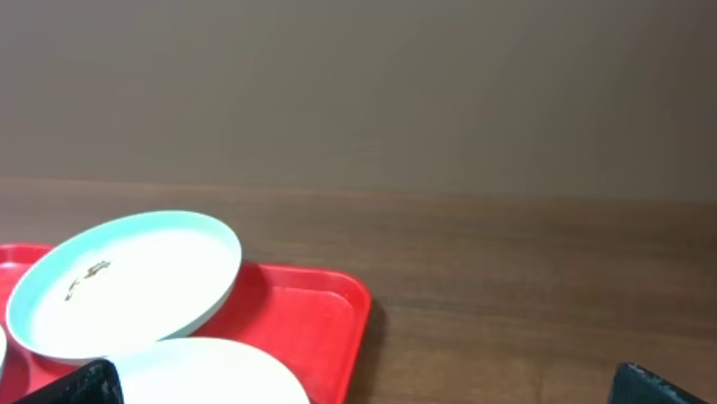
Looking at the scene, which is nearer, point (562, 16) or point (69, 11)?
point (562, 16)

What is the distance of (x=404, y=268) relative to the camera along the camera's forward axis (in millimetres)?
473

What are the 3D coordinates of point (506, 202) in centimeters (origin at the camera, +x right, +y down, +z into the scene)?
(17.3, 0.1, 59.2)

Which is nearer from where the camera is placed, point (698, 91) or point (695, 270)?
point (695, 270)

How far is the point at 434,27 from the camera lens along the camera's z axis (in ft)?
1.778

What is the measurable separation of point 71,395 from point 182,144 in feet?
2.026

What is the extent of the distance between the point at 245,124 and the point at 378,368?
1.250 ft

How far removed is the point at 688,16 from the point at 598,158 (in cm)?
16.5

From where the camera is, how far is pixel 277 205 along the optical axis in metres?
0.607

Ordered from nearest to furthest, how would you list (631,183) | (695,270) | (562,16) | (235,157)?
1. (695,270)
2. (562,16)
3. (631,183)
4. (235,157)

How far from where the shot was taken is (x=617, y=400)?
0.092m

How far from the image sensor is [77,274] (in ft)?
1.478

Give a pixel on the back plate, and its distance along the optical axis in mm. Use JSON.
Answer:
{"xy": [126, 284], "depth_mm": 442}

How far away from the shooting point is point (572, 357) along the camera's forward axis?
0.358 m

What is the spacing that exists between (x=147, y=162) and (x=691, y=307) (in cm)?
63.2

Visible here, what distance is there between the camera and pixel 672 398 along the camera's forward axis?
7.6 cm

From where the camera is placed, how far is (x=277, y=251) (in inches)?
20.01

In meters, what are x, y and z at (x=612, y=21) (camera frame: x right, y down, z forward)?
(0.258, -0.183, 0.508)
